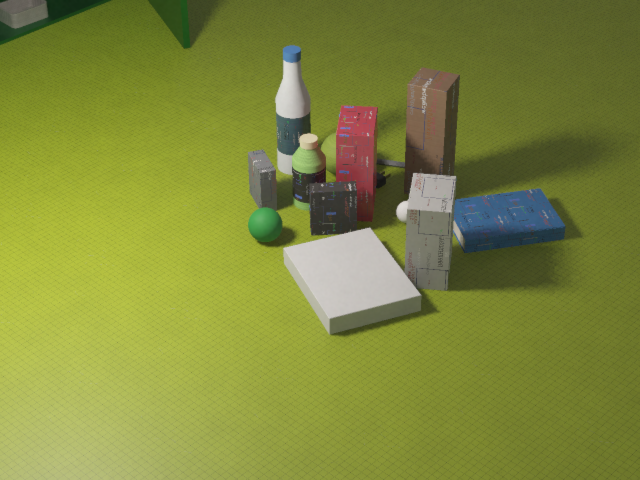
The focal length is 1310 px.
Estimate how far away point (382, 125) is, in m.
2.448
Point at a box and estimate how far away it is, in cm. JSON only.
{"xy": [262, 180], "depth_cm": 217.2}
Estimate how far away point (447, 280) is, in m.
2.019
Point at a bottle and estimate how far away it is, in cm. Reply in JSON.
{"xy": [307, 169], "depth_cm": 216.9}
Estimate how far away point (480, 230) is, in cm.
212.0
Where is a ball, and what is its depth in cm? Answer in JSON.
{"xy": [265, 224], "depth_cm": 210.5}
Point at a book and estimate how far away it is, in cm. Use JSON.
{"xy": [506, 221], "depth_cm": 214.0}
